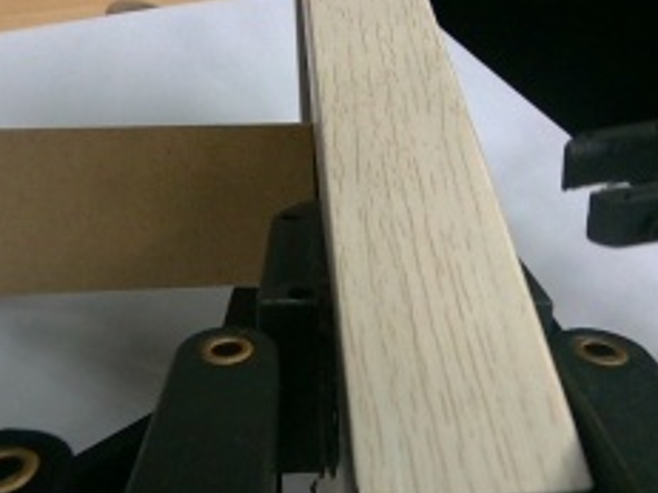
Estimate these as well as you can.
> is the spot at (x=593, y=391) closer than 4 centimetres to the camera
Return a boolean.
false
> is the spot at (x=519, y=440) closer than 4 centimetres to the camera
Return a boolean.
false
> is the spot at (x=126, y=180) closer than 44 centimetres to the camera
Return a boolean.
true
> is the spot at (x=596, y=397) closer than 10 centimetres to the camera
Return a boolean.
true
> is the spot at (x=391, y=309) closer than 10 centimetres to the camera
Return a boolean.
true
> is the spot at (x=237, y=440) closer than 3 centimetres to the camera
Return a boolean.
false
> Estimate the true distance between the spot at (x=126, y=180) and the spot at (x=593, y=391). Answer in cm.
18 centimetres
> Estimate the distance from the camera to the spot at (x=423, y=391). Answer in cm.
7 centimetres
